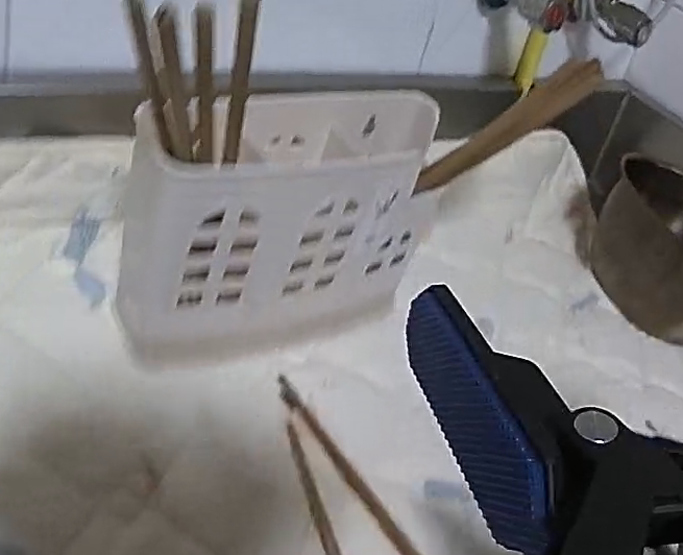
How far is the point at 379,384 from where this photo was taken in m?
0.41

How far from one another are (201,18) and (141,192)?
0.13m

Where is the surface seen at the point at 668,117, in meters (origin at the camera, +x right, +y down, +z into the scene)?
(0.374, -0.149, 0.638)

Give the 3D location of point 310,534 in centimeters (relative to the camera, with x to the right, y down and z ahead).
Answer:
(-0.9, 13.4, 31.6)

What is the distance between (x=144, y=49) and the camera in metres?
0.22

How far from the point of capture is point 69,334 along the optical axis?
361mm

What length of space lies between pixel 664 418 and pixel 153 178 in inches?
16.15

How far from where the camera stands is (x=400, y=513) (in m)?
0.34

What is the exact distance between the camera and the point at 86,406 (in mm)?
330

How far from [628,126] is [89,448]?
2.102ft

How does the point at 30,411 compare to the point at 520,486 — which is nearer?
the point at 520,486

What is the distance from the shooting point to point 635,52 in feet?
2.21

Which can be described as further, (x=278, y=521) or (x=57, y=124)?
(x=57, y=124)

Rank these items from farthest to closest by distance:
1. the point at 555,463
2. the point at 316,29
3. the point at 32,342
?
the point at 316,29 → the point at 32,342 → the point at 555,463

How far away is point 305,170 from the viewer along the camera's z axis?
0.31 metres

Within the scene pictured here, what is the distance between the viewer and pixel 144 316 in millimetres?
344

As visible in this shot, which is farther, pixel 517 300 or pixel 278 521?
pixel 517 300

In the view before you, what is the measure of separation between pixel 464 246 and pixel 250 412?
10.31 inches

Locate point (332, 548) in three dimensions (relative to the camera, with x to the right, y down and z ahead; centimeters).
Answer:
(0.2, 14.0, 31.2)

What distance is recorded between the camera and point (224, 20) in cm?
40.7

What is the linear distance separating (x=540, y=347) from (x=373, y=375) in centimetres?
14.5

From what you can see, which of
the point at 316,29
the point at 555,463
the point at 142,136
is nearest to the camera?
the point at 555,463

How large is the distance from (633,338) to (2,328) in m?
0.48
